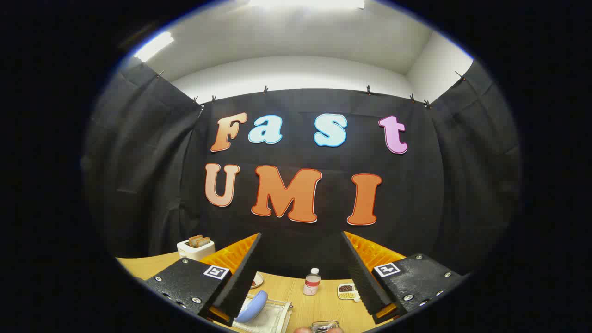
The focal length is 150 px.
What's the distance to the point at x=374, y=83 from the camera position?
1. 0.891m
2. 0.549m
1. 0.891m
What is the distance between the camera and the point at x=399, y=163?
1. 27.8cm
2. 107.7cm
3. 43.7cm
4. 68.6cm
4. 68.6cm
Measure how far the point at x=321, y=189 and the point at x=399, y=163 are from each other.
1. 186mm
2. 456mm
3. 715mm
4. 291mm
2. 456mm
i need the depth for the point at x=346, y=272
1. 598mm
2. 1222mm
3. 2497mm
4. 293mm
1. 598mm
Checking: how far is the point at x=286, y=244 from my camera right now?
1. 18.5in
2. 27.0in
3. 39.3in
2. 27.0in
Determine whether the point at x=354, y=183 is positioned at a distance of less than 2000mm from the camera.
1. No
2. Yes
2. Yes
